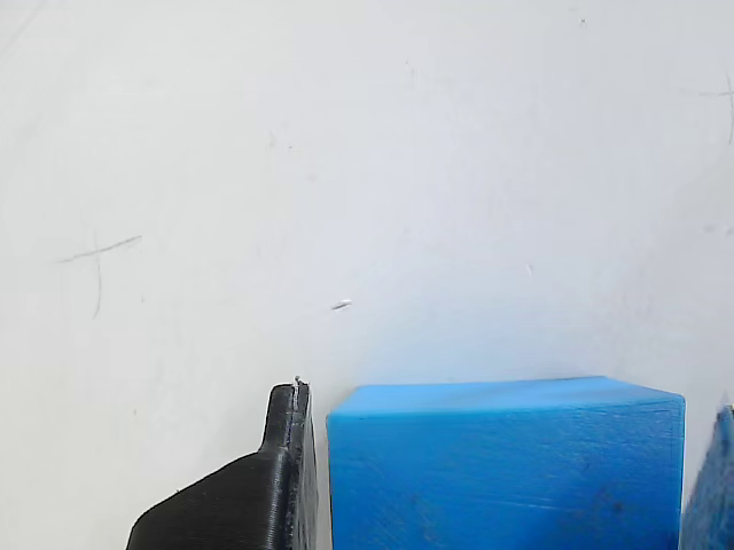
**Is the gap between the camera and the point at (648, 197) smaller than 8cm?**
No.

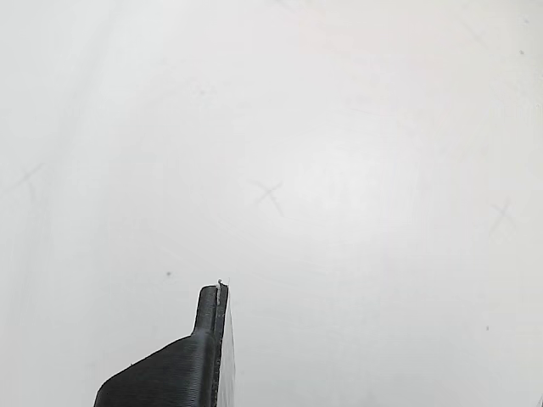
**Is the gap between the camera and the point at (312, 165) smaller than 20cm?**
No.

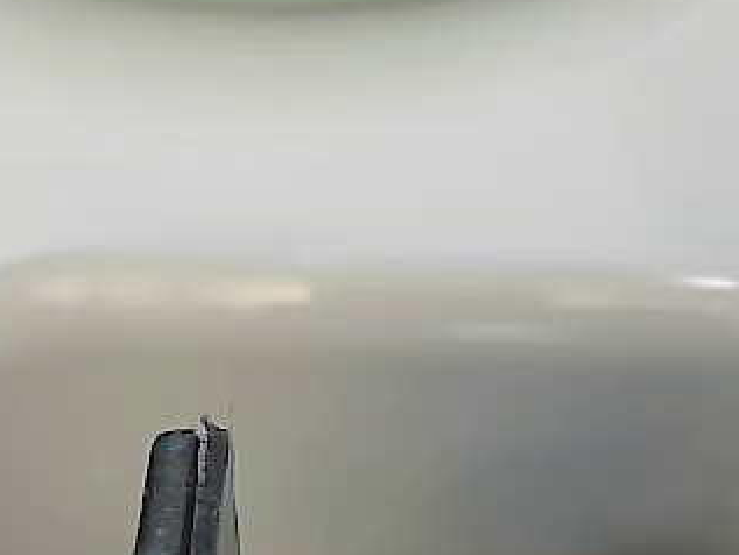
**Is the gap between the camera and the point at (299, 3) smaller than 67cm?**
Yes.

